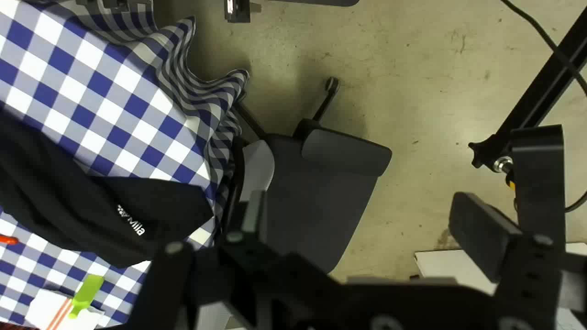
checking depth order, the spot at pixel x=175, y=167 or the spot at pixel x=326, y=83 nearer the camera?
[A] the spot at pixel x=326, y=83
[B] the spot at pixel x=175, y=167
[B]
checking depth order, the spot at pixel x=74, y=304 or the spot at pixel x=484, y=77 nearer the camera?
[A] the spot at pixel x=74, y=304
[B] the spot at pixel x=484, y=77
[A]
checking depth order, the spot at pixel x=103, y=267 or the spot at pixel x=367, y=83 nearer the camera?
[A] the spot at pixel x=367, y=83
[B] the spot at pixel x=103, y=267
[B]
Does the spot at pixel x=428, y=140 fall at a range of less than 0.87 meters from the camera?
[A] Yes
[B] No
[B]
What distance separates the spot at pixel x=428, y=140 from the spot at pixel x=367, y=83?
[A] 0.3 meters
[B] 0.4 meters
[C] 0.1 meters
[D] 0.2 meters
[B]
